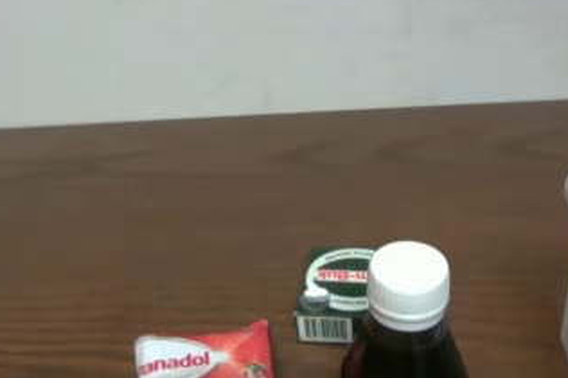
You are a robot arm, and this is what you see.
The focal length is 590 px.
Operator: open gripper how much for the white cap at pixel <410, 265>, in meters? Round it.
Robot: Approx. 0.03 meters.
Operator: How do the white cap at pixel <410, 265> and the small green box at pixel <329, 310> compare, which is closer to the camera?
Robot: The white cap.
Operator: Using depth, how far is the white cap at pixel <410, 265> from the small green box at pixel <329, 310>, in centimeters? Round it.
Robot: Approx. 12 centimeters.
